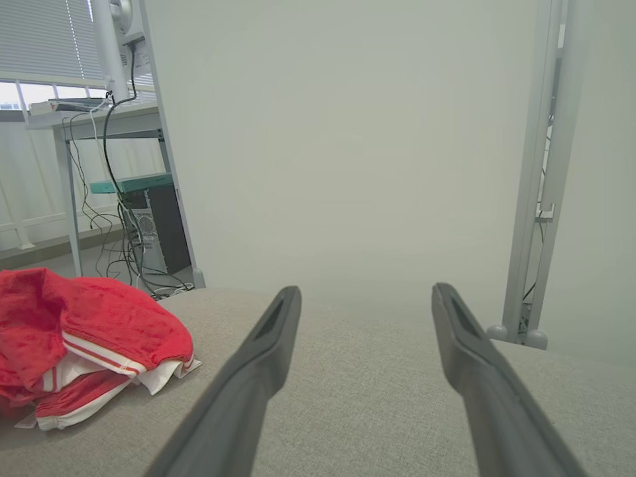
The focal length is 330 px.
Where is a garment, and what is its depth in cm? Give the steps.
Position in the image: (70, 330)
Edges: (12, 271), (72, 425)
Span in the image = sqrt((72 - 12)^2 + (425 - 271)^2) = 165 px
Real span: about 14.7 cm
Distance = focal length * real span / span in the image = 330 * 14.7 / 165 = 29.4 cm
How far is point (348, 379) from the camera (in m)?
0.335
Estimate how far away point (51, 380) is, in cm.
28.0
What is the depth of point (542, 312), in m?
0.638
